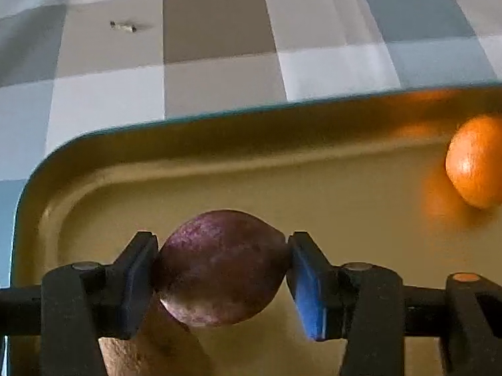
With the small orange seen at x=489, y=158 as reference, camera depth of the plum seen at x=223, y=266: closer.
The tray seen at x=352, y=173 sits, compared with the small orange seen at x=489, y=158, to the left in the photo.
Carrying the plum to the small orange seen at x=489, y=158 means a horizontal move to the right in the frame.
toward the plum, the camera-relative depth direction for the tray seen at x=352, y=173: closer
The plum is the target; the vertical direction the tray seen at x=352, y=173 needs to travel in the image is down.
